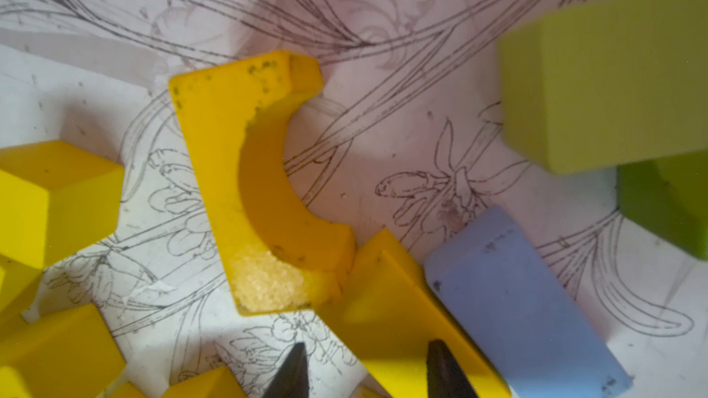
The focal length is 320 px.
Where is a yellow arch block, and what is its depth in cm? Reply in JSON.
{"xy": [258, 186], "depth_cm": 8.4}
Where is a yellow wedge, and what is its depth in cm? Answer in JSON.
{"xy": [412, 324], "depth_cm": 9.5}
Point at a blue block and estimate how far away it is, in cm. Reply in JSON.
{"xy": [527, 319], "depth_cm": 9.1}
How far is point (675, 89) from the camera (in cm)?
6.0
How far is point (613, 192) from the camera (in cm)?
9.5
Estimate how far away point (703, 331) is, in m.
0.102
